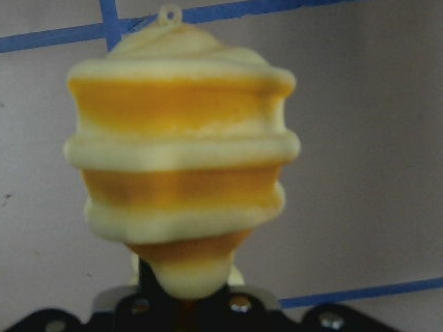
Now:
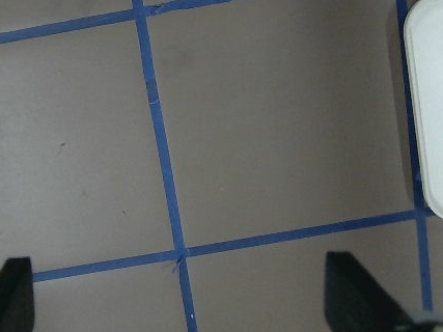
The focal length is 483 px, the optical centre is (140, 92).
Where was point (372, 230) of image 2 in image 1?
[393, 296]
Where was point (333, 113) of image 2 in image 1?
[366, 165]
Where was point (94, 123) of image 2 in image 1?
[49, 172]
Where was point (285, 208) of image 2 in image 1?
[291, 272]
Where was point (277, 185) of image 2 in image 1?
[284, 247]
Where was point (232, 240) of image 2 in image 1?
hidden
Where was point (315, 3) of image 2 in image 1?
[362, 23]
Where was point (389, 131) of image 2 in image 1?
[434, 187]
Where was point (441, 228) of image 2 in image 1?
out of view
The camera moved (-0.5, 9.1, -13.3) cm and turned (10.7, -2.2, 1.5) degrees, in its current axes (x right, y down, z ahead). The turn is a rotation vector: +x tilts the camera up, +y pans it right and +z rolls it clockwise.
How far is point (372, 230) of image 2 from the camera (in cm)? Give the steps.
In image 1: (393, 296)
Lens distortion: small
Corrected for the turn = (393, 296) rotated by (-10.7, 2.2, -1.5) degrees = (453, 411)
Disparity in y = 411 - 230 = 181 px
Pixels from centre = 411 - 92 = 319 px
Depth = (focal length · move down - pixels from centre · move ahead) / disparity = (483 · 9.1 - 319 · (-13.3)) / 181 = (4395.3 - (-4242.7)) / 181 = 8638 / 181 = 47.7 cm
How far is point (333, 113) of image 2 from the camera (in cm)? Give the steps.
In image 1: (366, 165)
Lens distortion: small
Corrected for the turn = (366, 165) rotated by (-10.7, 2.2, -1.5) degrees = (404, 257)
Disparity in y = 257 - 113 = 144 px
Pixels from centre = 257 - 92 = 165 px
Depth = (focal length · move down - pixels from centre · move ahead) / disparity = (483 · 9.1 - 165 · (-13.3)) / 144 = (4395.3 - (-2194.5)) / 144 = 6589.8 / 144 = 45.8 cm
